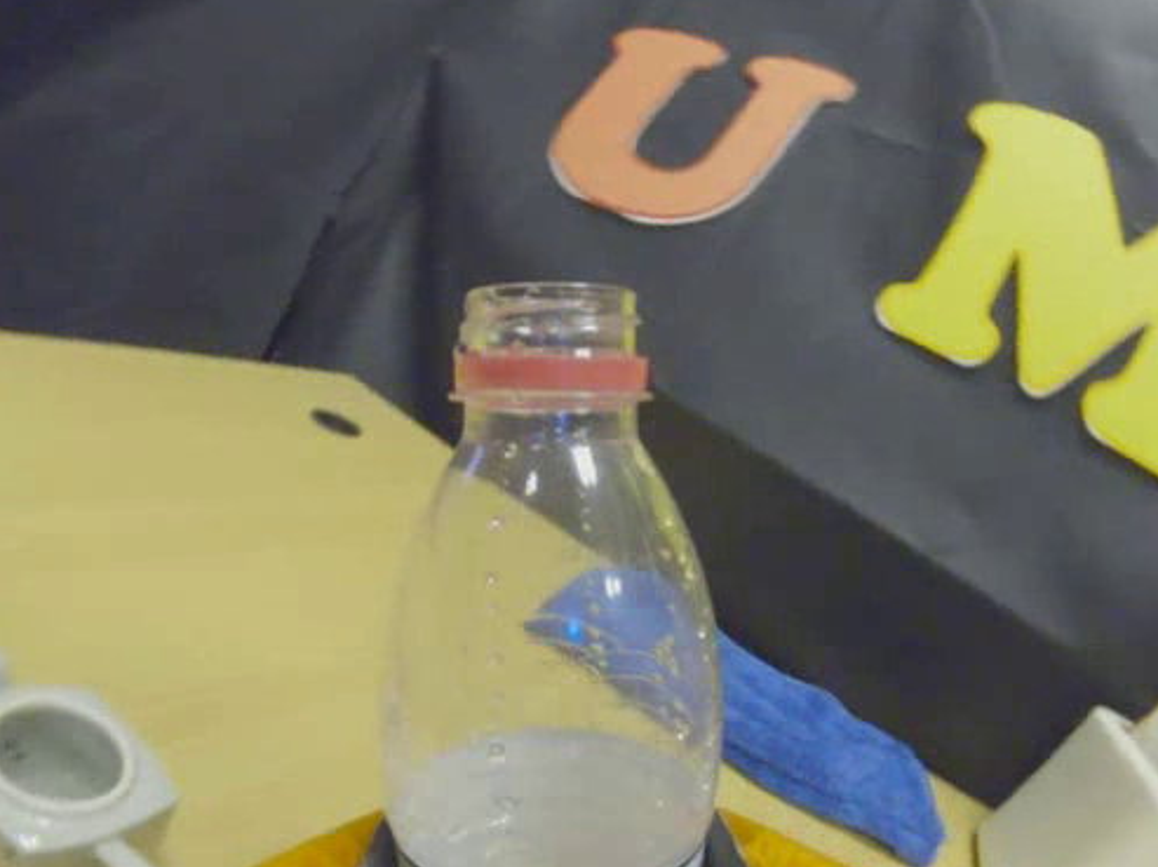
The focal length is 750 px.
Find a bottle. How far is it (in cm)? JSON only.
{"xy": [548, 689], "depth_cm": 10.7}
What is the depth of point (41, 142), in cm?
80.2
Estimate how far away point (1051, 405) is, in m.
0.550
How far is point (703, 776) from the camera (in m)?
0.118
